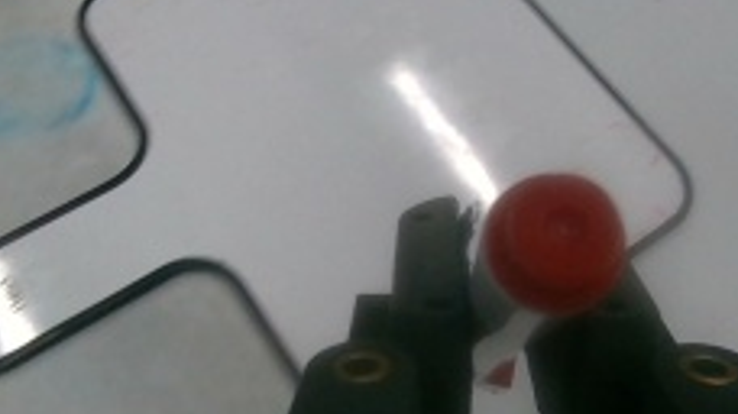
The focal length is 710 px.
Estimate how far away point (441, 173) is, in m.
0.256
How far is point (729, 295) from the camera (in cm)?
25.0
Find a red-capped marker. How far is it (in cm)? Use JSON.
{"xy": [551, 247], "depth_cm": 7.1}
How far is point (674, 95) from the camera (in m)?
0.283
